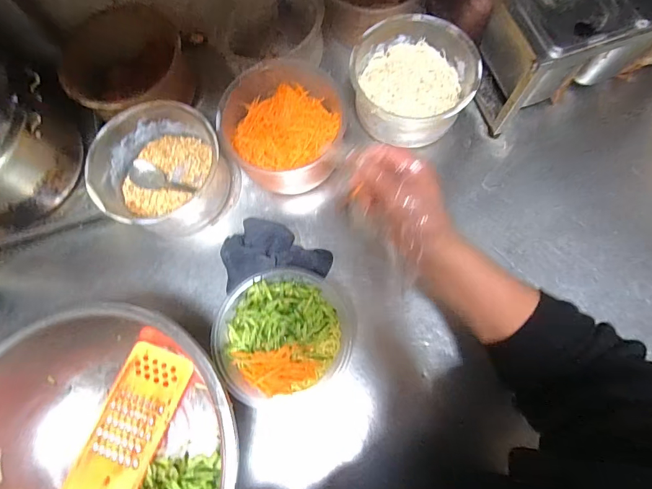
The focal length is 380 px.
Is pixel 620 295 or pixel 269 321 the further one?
pixel 620 295

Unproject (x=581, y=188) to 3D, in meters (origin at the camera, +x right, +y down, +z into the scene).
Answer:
(0.377, -0.083, 0.564)

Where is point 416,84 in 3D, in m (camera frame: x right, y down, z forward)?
(0.137, -0.241, 0.576)

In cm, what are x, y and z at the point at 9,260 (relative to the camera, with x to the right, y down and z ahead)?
(-48.4, 2.5, 59.3)

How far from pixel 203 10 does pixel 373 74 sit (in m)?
0.286

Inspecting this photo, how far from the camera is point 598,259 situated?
1.776ft

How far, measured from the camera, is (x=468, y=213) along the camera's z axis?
56.7 centimetres

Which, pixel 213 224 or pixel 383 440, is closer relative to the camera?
pixel 383 440

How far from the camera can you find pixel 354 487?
0.481 metres

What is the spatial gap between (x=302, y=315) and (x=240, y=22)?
489mm

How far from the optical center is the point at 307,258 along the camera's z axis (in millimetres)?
539

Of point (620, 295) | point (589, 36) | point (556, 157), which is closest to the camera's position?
point (589, 36)

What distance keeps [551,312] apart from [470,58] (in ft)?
1.227

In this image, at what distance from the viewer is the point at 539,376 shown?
0.347 meters

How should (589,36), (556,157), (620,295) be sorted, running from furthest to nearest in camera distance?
(556,157)
(620,295)
(589,36)

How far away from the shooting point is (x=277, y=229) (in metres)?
0.542

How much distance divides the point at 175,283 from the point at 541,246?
534mm

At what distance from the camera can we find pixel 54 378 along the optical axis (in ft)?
1.681

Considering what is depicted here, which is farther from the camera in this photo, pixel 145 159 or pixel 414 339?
pixel 145 159

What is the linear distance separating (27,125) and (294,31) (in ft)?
1.384

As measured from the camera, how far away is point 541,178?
0.573 metres

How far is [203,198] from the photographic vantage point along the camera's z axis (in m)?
0.516

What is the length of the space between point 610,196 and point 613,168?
0.050m
